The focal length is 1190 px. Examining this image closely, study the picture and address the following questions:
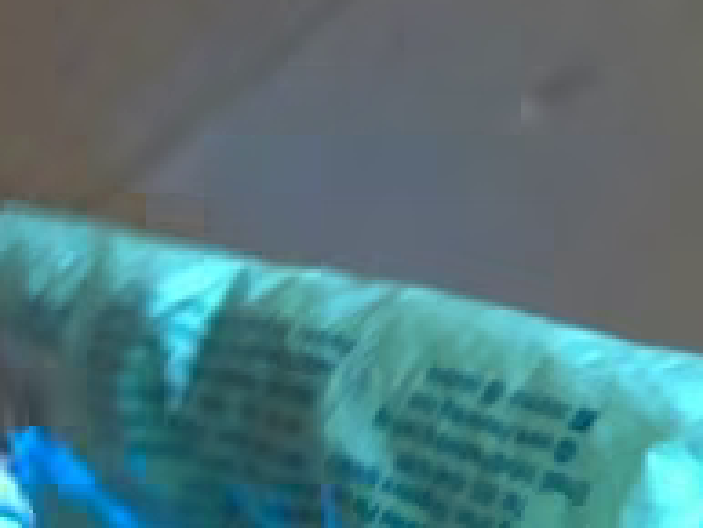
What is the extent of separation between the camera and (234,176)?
11.43 inches

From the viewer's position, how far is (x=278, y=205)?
29.2 centimetres

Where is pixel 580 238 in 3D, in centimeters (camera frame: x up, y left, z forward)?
(0.6, -5.4, 27.3)

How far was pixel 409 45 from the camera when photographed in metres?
0.26

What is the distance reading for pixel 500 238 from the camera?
27.9 centimetres

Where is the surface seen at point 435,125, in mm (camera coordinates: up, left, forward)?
(31, -20, 269)

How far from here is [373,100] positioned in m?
0.27

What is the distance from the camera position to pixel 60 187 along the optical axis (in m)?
0.30

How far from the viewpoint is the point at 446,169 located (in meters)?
0.27

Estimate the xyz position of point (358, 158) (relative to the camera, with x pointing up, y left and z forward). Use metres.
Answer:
(0.024, -0.003, 0.279)

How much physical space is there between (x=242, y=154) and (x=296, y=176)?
0.01 metres

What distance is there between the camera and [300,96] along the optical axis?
10.83 inches

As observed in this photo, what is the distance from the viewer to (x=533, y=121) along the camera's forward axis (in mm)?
262
